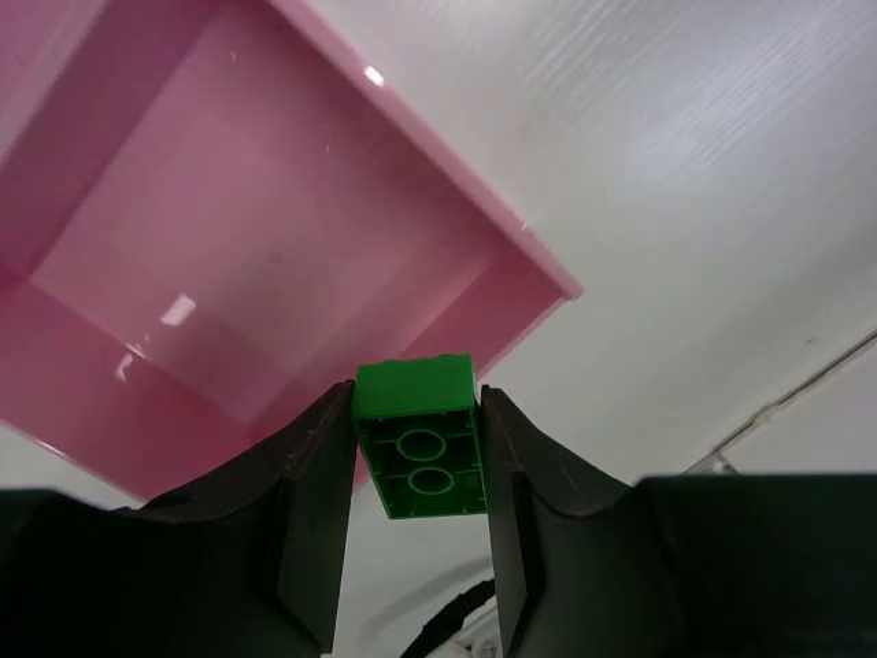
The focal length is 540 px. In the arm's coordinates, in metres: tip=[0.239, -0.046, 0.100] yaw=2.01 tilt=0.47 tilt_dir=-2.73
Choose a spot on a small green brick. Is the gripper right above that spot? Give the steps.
Small green brick: pixel (415, 418)
Spot straight below the gripper: (419, 396)
Gap right in the picture ~ -0.001 m
Gap up in the picture ~ 0.003 m
Picture right, in the arm's axes = (cos(yaw), sin(yaw)) = (cos(2.01), sin(2.01)) = (-0.425, 0.905)
Picture up, in the arm's axes = (-sin(yaw), cos(yaw)) = (-0.905, -0.425)
Move = gap right * picture right + gap up * picture up = -0.001 * (-0.425, 0.905) + 0.003 * (-0.905, -0.425) = (-0.002, -0.002) m
Goal = tip + move = (0.239, -0.046) + (-0.002, -0.002) = (0.237, -0.048) m
Distance to move = sqrt((-0.002)**2 + (-0.002)**2) = 0.003 m
Lined up (within 0.02 m)? 0.003 < 0.02, so yes
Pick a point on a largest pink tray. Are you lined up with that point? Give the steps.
Largest pink tray: pixel (226, 233)
Spot straight below the gripper: (419, 396)
Gap right in the picture ~ -0.082 m
Gap up in the picture ~ 0.025 m
Picture right, in the arm's axes = (cos(yaw), sin(yaw)) = (cos(2.01), sin(2.01)) = (-0.425, 0.905)
Picture up, in the arm's axes = (-sin(yaw), cos(yaw)) = (-0.905, -0.425)
Move = gap right * picture right + gap up * picture up = -0.082 * (-0.425, 0.905) + 0.025 * (-0.905, -0.425) = (0.012, -0.085) m
Goal = tip + move = (0.239, -0.046) + (0.012, -0.085) = (0.251, -0.131) m
Distance to move = sqrt(0.012**2 + (-0.085)**2) = 0.086 m
Lined up (within 0.02 m)? 0.086 >= 0.02, so no
